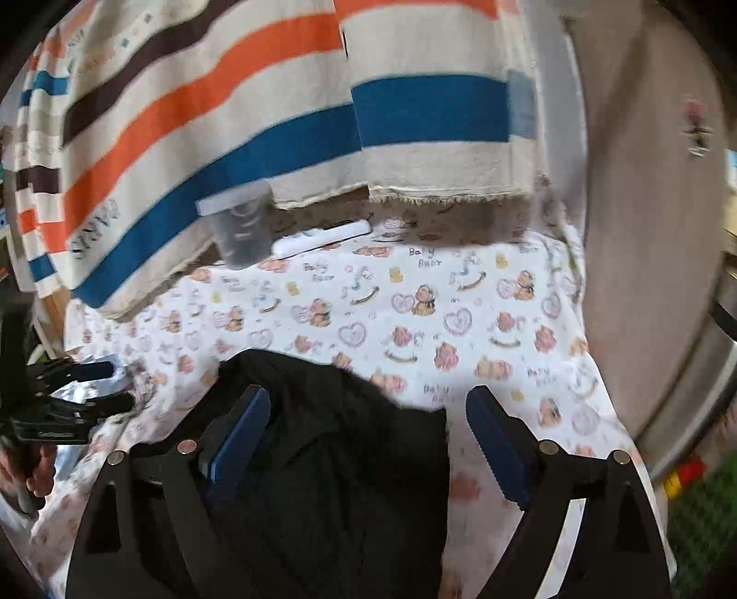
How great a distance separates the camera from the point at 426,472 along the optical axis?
0.718 ft

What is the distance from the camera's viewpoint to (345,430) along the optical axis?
265 mm

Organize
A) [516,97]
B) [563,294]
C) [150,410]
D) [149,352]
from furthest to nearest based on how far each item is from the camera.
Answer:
[149,352], [150,410], [563,294], [516,97]

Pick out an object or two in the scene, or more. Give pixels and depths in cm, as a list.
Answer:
- counter [461,295]: 32.9 cm
- striped towel [231,106]: 27.5 cm

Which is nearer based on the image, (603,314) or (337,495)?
(337,495)

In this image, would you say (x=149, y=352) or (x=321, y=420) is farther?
(x=149, y=352)

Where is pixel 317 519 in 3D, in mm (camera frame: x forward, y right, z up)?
(180, -42, -167)

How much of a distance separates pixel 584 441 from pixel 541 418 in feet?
0.199

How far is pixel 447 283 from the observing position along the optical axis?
329mm

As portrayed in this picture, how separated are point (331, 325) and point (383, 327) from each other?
0.220 ft

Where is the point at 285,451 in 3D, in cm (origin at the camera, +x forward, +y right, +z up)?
(25.5, -8.5, -14.3)

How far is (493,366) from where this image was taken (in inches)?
12.50

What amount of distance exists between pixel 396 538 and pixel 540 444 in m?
0.172

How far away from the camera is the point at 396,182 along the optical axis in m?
0.232

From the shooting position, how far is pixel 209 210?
30.9 centimetres

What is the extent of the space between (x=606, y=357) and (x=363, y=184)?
0.361m

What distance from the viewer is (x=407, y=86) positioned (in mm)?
180

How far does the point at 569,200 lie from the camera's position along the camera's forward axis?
28.1 centimetres
